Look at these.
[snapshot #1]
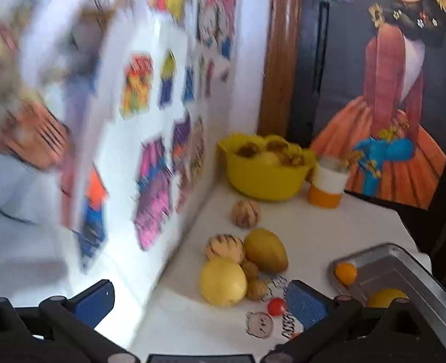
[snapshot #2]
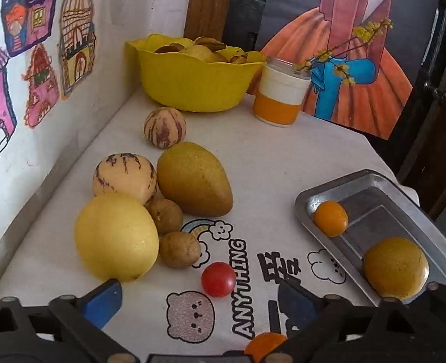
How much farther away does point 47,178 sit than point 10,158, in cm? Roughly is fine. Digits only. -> 6
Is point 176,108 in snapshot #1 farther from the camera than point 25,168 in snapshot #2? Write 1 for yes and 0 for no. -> 1
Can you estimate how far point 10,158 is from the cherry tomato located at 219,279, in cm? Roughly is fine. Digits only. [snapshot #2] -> 16
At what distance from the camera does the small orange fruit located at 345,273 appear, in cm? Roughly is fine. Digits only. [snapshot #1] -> 34
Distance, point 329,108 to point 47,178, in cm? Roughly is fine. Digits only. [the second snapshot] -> 82
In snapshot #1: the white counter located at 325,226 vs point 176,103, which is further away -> white counter located at 325,226
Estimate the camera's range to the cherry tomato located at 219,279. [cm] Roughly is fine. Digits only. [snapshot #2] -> 17
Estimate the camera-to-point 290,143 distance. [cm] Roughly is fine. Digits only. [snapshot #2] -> 40
